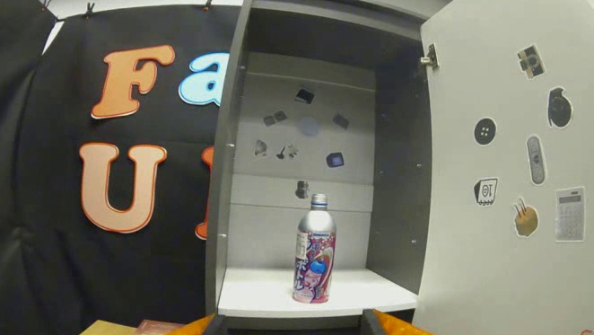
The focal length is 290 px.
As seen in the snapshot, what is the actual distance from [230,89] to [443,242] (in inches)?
16.07

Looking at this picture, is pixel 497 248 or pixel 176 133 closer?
pixel 497 248

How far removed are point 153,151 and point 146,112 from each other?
146mm

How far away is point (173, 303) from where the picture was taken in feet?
2.46

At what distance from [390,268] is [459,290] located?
0.25 meters

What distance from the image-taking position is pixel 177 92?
32.76 inches

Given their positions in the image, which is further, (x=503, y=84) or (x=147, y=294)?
(x=147, y=294)

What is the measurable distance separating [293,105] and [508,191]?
1.781 ft

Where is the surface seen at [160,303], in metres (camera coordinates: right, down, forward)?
(-0.434, 0.473, 0.744)

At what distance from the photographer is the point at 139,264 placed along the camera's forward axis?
74.5cm

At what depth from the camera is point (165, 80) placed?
831 millimetres

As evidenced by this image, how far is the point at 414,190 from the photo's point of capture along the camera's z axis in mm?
526

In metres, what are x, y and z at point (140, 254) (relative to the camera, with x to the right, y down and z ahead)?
(-0.475, 0.289, 0.749)

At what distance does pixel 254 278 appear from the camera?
55.0cm

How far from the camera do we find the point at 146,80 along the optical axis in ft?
2.68

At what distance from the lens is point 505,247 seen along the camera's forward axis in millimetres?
269

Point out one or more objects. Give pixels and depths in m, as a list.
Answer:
- upright bottle (316, 250): 0.422 m

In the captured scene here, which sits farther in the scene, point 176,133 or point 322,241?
point 176,133
